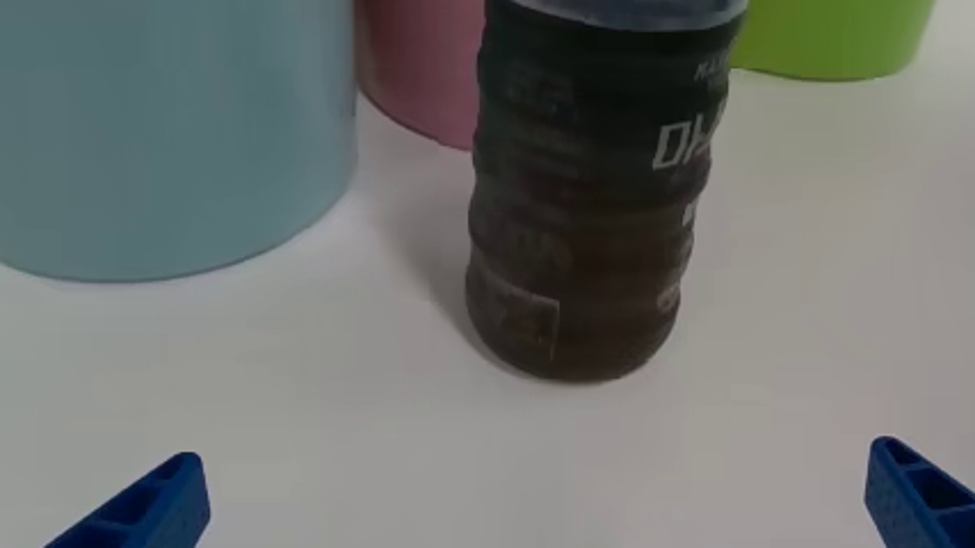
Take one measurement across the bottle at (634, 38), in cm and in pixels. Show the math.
True size ≈ 6.0 cm
Endpoints: (487, 22), (730, 49)
Size in pixels = √((730 - 487)² + (49 - 22)²) = 244 px
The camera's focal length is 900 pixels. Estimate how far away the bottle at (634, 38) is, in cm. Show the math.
Depth = focal length × true size / size in pixels = 900 × 6.0 / 244 = 22.1 cm
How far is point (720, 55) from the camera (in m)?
0.22
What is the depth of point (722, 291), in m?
0.32
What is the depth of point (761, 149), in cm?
40.4
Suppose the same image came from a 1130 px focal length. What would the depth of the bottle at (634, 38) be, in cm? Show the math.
Depth = focal length × true size / size in pixels = 1130 × 6.0 / 244 = 27.8 cm
